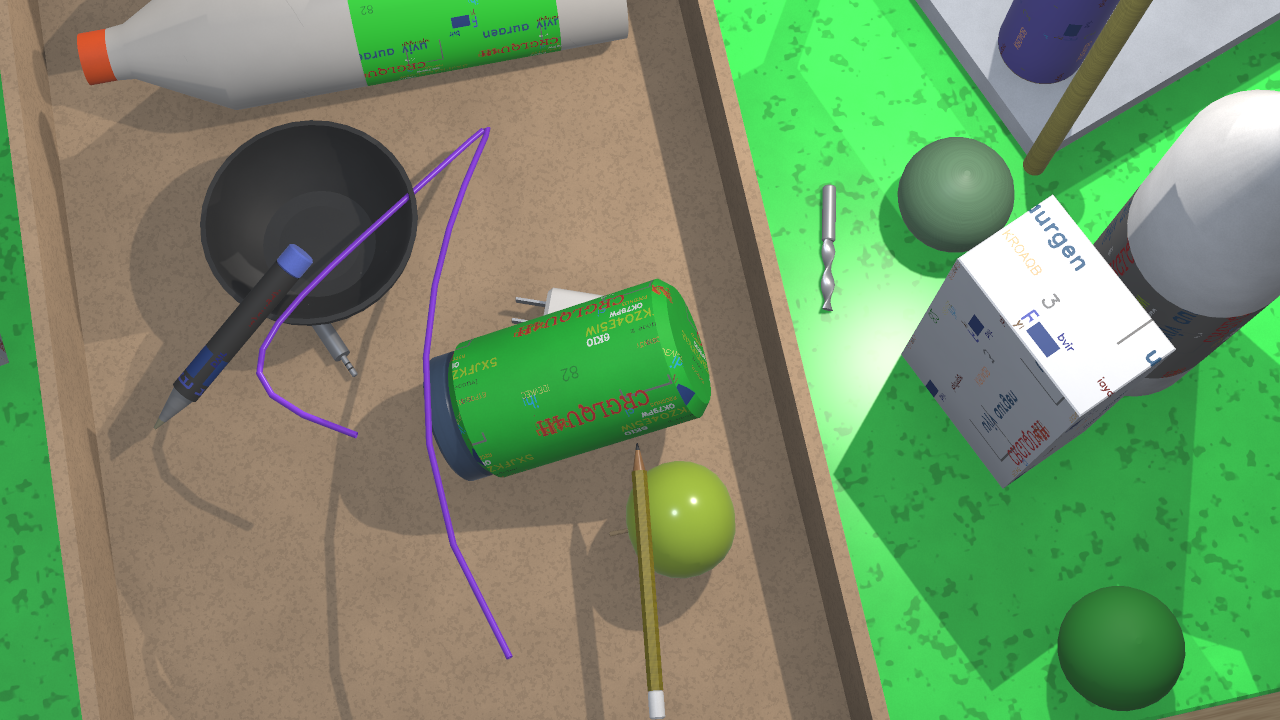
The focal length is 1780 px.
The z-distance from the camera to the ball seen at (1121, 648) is ninety-three centimetres.
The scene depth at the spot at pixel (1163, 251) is eighty-six centimetres.
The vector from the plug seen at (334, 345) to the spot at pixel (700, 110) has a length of twenty-six centimetres.
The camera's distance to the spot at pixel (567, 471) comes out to one hundred one centimetres.
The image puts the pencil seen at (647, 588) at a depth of ninety-four centimetres.
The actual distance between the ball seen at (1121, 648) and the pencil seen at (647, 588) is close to twenty-five centimetres.
